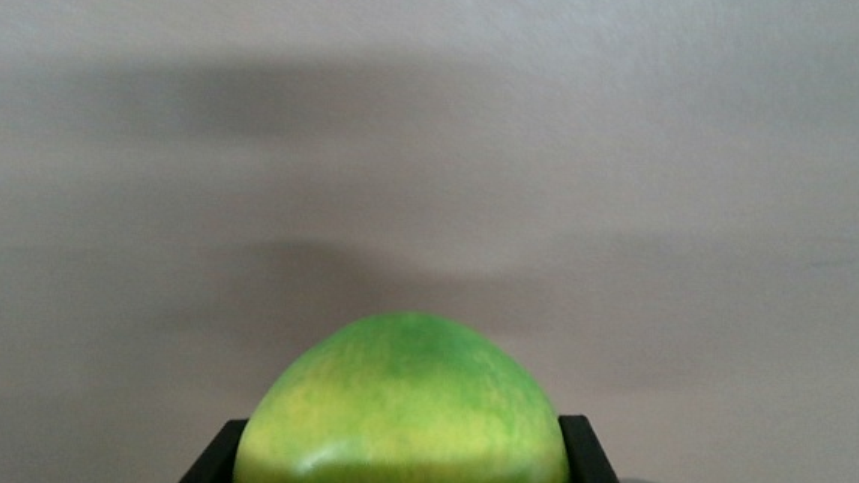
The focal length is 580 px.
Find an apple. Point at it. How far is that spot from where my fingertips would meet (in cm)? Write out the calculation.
Where the fingertips would meet: pixel (407, 432), depth ≈ 16.4 cm
Apple: pixel (401, 455), depth ≈ 10.8 cm
Ahead = object depth - fingertip depth = 10.8 - 16.4 = -5.6 cm
Right of the fingertips ≈ 0.2 cm
Down from the fingertips ≈ -1.6 cm
Distance = √(ahead² + right² + down²) = √((-5.6)² + 0.2² + (-1.6)²) = 5.8 cm
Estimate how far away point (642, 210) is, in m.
0.243
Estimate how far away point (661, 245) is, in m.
0.248
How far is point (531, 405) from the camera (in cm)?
12.6
